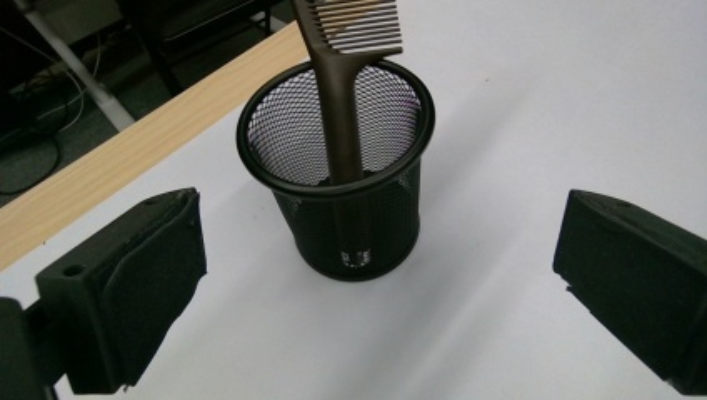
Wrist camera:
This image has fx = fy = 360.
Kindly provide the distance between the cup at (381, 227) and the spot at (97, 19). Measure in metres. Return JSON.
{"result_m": 1.544}

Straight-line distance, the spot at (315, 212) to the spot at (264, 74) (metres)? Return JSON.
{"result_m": 0.272}

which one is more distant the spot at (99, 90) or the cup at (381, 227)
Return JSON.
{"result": "spot at (99, 90)"}

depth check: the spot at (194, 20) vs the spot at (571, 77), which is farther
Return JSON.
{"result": "spot at (194, 20)"}

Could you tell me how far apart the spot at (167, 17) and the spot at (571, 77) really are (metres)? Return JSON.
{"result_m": 0.980}

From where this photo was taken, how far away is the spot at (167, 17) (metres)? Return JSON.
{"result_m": 0.924}

